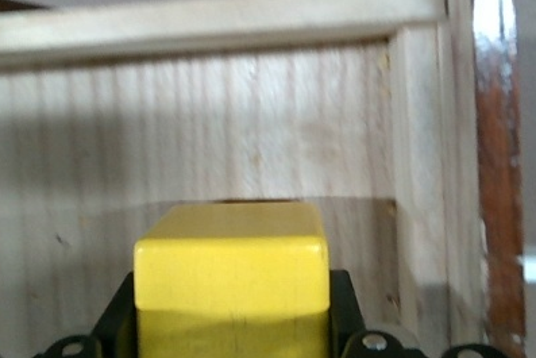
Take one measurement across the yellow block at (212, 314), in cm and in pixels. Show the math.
True size ~ 5.0 cm
Edges: (137, 314), (328, 314)
Apparent size = 328 - 137 = 191 px
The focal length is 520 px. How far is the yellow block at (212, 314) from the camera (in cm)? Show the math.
Depth = focal length * true size / apparent size = 520 * 5.0 / 191 = 13.6 cm
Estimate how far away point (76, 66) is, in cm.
19.3
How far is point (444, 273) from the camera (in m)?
0.15
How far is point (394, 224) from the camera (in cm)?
18.6
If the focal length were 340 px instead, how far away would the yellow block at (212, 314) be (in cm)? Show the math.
Depth = focal length * true size / apparent size = 340 * 5.0 / 191 = 8.9 cm
